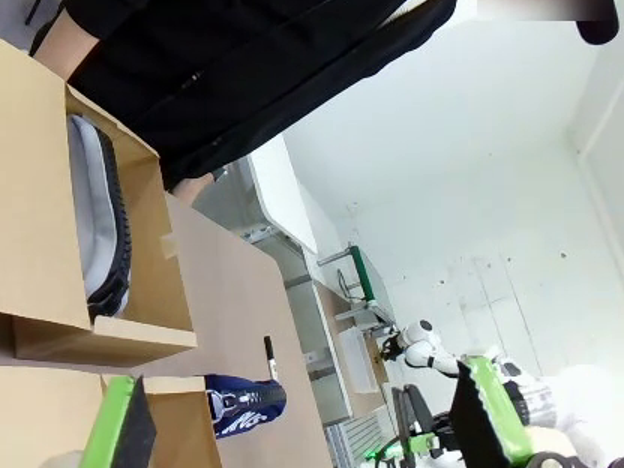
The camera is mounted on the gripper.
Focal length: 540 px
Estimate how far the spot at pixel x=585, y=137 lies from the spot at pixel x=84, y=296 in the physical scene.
Roughly 3.88 meters.
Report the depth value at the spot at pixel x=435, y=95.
That's 3.16 meters.
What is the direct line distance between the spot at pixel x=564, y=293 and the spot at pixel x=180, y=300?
Approximately 3.37 meters.
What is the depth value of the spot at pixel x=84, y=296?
About 0.39 meters.
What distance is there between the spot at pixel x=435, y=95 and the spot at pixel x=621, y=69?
Roughly 1.21 meters in a straight line.
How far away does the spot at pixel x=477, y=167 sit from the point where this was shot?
That's 3.90 meters.
